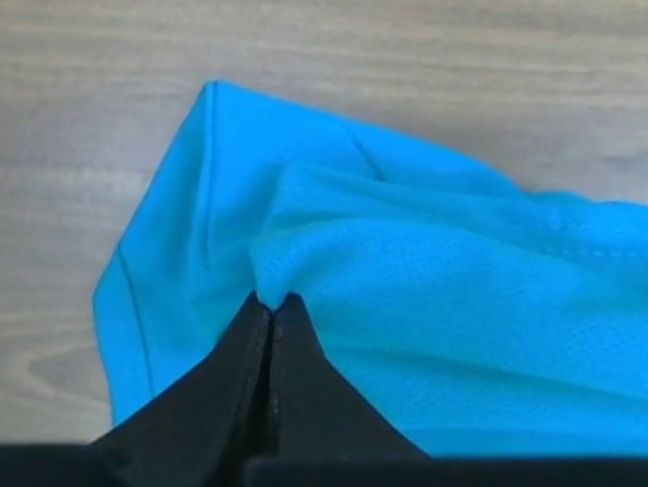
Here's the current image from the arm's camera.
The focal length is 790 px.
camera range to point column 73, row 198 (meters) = 0.235
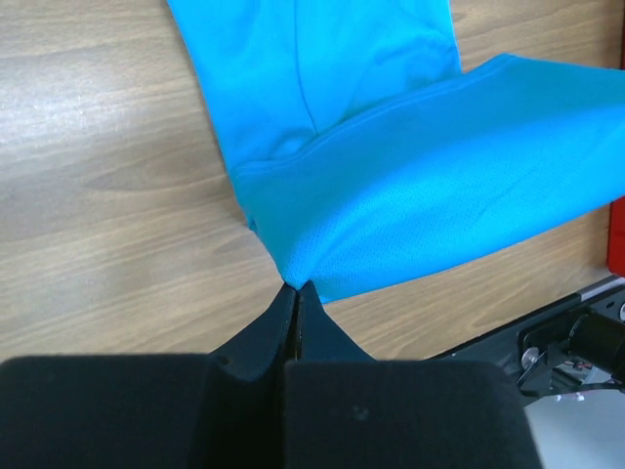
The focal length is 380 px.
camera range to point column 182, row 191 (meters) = 0.270
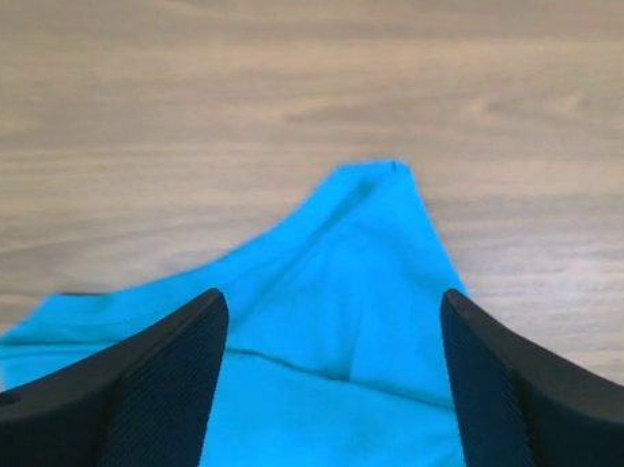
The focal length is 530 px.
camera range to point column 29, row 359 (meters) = 0.257
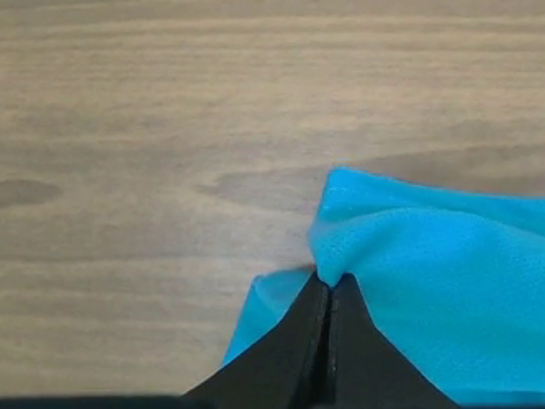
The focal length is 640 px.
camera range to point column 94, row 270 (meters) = 0.226
